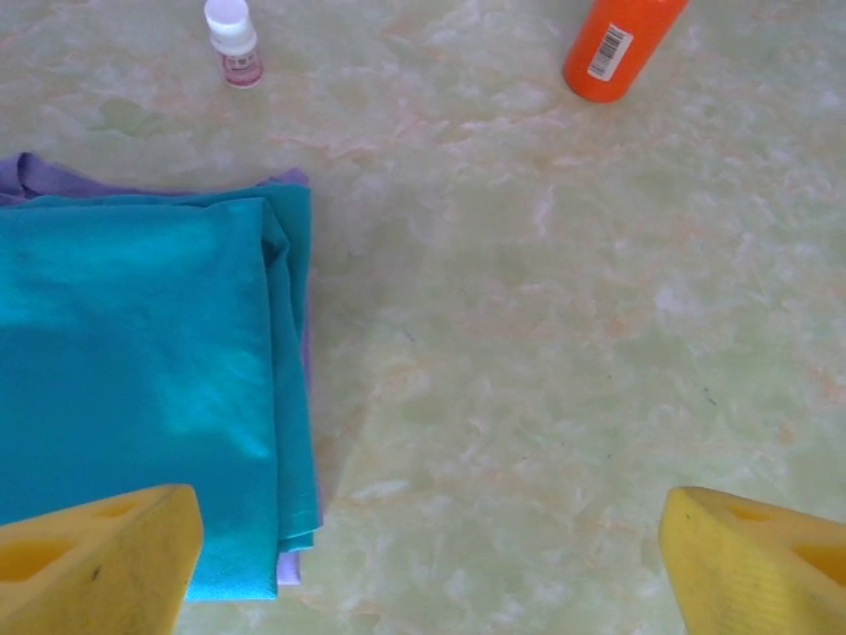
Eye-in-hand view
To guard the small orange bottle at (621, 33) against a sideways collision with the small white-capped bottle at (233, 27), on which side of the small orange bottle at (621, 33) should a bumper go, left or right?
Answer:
left
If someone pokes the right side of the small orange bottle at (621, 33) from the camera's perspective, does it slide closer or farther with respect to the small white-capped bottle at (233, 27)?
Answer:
closer
